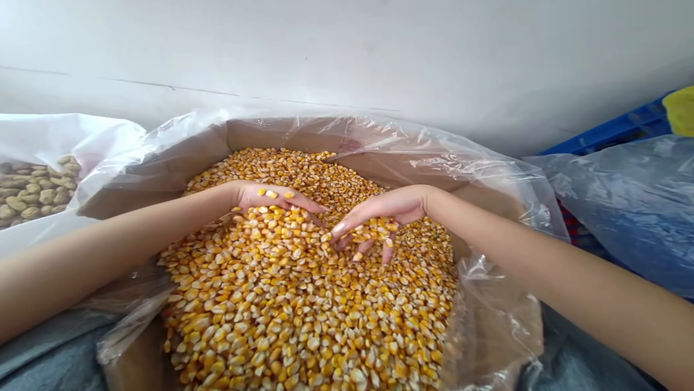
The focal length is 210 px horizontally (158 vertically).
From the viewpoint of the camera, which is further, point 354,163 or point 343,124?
point 354,163

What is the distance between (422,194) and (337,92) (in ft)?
0.835

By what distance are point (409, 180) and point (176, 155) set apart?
1.196 ft

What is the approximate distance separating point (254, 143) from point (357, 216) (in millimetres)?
230

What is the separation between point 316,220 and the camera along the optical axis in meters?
0.257

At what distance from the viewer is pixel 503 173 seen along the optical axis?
295 mm

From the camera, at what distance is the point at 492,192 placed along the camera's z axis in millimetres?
305

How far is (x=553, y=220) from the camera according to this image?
0.247 m

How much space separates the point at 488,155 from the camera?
29.7 cm

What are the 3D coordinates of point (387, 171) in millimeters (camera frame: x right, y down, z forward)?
(76, -62, 397)

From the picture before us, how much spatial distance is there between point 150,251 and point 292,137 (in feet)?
0.824

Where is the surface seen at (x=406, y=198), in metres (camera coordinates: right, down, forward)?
(0.061, 0.002, 0.224)

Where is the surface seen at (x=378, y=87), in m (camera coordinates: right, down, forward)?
(0.053, -0.240, 0.330)

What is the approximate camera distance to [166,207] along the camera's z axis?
185mm

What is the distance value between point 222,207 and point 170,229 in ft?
0.171

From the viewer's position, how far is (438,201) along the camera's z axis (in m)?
0.230

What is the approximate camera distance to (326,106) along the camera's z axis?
12.32 inches

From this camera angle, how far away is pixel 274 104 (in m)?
0.292

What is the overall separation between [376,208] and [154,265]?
0.245 m
